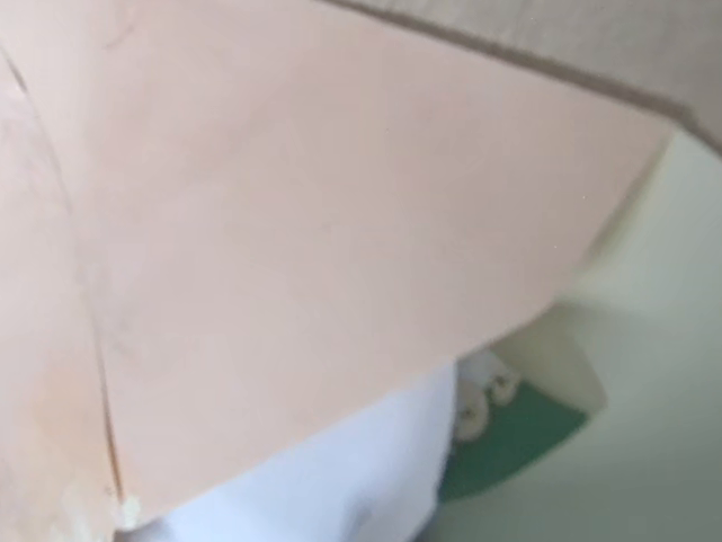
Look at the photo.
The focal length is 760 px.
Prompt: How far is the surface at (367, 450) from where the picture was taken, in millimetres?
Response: 92 mm

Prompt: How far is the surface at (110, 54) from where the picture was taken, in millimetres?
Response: 93 mm

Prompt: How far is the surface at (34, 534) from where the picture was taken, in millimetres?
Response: 124 mm

